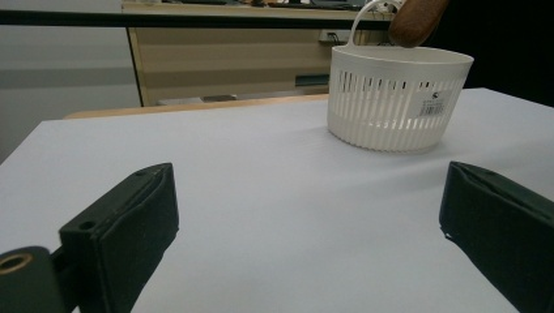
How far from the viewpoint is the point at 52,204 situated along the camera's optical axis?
0.736 ft

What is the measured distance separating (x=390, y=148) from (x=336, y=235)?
6.17 inches

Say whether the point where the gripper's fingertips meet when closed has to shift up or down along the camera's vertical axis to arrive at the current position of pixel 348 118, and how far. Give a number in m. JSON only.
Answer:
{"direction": "up", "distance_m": 0.052}

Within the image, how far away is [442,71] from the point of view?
27.9 cm

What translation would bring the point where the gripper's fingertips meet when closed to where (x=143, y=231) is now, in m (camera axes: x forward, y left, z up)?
(-0.042, 0.044, -0.012)

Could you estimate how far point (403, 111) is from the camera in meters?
0.296

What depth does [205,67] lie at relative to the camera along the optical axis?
4.517 ft

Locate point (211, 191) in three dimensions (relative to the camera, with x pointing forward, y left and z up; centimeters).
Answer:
(24.9, 5.8, -3.0)

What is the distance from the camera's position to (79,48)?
1.143 meters

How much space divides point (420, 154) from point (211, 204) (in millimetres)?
242

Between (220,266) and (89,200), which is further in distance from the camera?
(89,200)

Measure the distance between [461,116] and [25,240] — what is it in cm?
54.3

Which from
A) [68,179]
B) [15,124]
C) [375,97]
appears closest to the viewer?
[68,179]

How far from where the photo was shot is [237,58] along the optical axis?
1.410 metres

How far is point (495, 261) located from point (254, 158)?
0.248 meters

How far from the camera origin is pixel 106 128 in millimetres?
356

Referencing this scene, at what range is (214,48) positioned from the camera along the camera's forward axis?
4.427 ft

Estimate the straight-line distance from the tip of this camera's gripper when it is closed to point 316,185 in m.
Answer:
0.152

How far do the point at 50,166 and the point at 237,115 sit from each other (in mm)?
226

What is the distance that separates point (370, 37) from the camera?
155.2 centimetres

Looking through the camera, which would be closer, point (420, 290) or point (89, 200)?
point (420, 290)

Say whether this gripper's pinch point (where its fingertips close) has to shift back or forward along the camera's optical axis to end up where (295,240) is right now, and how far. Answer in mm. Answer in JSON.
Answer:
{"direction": "forward", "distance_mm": 87}

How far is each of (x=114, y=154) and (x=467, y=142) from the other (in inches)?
16.59

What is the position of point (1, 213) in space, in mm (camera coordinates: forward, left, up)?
(213, 208, -43)

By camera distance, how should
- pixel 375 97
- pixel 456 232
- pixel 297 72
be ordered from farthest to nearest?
1. pixel 297 72
2. pixel 375 97
3. pixel 456 232

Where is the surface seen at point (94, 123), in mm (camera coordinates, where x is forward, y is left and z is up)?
(368, 239, 44)
